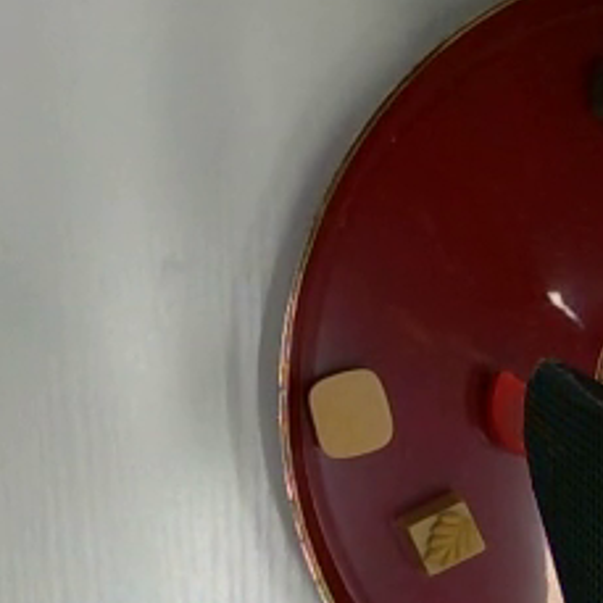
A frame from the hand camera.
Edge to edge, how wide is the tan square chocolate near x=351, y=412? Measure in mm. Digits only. 26
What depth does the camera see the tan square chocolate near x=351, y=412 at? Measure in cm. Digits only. 33.9
